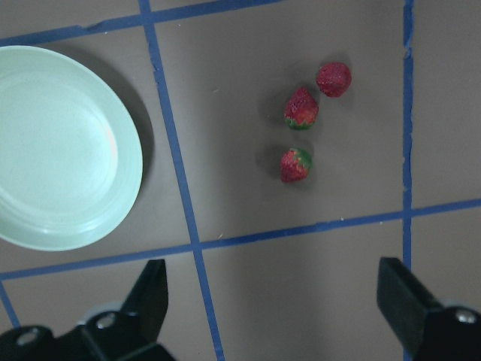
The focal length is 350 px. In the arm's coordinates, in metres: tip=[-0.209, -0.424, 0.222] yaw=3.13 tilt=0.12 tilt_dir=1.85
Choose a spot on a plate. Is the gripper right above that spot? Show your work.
Plate: pixel (71, 152)
Spot straight below the gripper: (255, 152)
Error right in the image ≈ -0.183 m
Error up in the image ≈ 0.006 m
Image right, in the arm's axes = (cos(yaw), sin(yaw)) = (cos(3.13), sin(3.13)) = (-1.000, 0.012)
Image up, in the arm's axes = (-sin(yaw), cos(yaw)) = (-0.012, -1.000)
Move = error right * image right + error up * image up = -0.183 * (-1.000, 0.012) + 0.006 * (-0.012, -1.000) = (0.183, -0.008) m
Goal = tip + move = (-0.209, -0.424) + (0.183, -0.008) = (-0.026, -0.432) m
Length of the move = sqrt(0.183^2 + (-0.008)^2) = 0.183 m
Lined up (within 0.02 m)? 0.183 >= 0.02, so no
